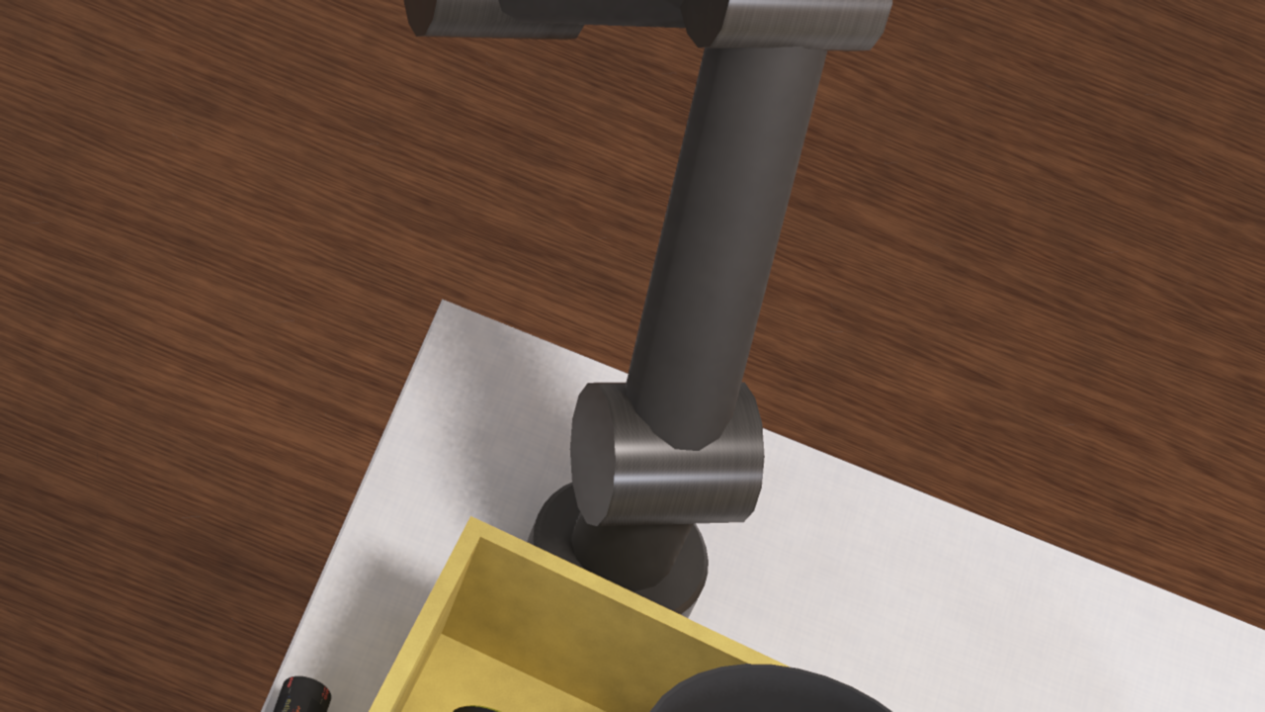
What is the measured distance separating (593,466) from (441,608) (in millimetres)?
147

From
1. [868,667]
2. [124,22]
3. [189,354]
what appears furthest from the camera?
[124,22]

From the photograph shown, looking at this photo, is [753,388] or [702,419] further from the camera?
[753,388]

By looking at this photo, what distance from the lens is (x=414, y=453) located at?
7.695ft

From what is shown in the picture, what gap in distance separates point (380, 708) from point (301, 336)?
146.6 cm

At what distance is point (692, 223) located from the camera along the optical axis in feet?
6.820

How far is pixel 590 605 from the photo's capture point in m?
2.179

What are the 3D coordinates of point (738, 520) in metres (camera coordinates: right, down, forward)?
(0.070, 0.108, 2.219)

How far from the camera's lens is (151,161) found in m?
3.595

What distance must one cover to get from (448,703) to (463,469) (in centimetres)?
19.4

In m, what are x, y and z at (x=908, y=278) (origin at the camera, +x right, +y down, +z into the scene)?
(0.309, -0.087, 3.778)

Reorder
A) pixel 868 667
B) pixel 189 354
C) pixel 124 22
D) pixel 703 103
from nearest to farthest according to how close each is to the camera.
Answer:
1. pixel 703 103
2. pixel 868 667
3. pixel 189 354
4. pixel 124 22

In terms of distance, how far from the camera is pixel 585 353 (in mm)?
3591

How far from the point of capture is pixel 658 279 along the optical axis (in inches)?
83.45

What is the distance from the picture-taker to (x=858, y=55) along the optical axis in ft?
13.029

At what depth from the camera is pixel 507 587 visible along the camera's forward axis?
2.196 meters

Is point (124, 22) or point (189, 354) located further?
point (124, 22)

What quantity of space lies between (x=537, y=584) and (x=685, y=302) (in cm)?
21.9

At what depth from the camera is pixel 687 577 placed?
2.298 metres

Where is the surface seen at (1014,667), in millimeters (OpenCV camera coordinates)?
(268, 219, 2369)

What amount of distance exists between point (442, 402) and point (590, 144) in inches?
56.08

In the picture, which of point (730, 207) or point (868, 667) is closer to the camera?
point (730, 207)

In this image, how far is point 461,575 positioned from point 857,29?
44.2 centimetres
